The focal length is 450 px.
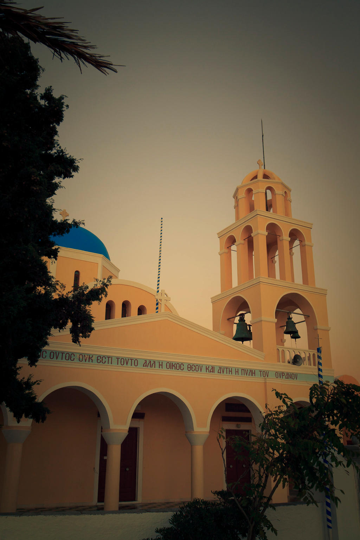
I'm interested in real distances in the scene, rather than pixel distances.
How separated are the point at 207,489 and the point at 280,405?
22.0 feet

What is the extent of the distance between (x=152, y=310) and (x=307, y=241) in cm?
585

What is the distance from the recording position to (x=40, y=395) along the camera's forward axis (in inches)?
386

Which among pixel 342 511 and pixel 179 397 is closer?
pixel 342 511

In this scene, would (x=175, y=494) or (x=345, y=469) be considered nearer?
(x=345, y=469)

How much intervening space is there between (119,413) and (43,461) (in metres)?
2.62

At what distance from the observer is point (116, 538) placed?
7.83m

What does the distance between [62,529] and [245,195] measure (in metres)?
11.4

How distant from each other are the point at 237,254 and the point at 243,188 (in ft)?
8.00

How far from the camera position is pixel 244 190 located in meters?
15.5

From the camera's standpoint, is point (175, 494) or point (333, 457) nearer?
point (333, 457)

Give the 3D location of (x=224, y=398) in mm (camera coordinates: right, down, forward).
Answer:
(1165, 3372, 11836)

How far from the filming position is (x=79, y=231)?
17.0 metres

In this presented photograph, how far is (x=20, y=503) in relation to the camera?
35.5ft

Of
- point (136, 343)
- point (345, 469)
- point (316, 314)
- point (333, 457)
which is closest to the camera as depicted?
point (333, 457)

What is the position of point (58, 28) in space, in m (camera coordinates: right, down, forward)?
(-1.01, -2.01, 3.77)

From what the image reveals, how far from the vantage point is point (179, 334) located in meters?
11.9

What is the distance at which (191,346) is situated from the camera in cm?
1197

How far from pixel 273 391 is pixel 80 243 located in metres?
8.50

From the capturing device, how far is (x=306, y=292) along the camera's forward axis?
14.3 metres

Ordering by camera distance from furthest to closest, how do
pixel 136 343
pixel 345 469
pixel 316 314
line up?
pixel 316 314
pixel 136 343
pixel 345 469

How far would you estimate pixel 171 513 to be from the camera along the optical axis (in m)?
8.33

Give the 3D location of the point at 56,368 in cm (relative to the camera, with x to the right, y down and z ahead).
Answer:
(-276, 222, 1013)
